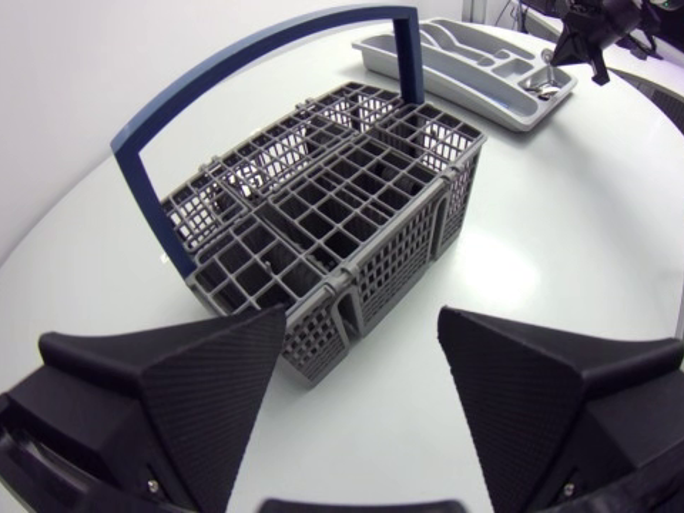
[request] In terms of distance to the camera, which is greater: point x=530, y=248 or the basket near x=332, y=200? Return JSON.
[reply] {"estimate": "point x=530, y=248"}
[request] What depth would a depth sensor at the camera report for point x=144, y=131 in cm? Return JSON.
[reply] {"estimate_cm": 10.8}
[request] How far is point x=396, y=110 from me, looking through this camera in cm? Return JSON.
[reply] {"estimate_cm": 23.8}
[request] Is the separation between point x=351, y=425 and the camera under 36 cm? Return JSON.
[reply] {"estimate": true}
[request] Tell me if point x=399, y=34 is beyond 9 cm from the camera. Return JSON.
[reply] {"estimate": true}
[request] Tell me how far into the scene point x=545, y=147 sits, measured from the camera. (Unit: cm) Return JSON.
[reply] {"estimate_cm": 36.7}
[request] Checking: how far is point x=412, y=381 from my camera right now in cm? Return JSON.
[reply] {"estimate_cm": 23.9}
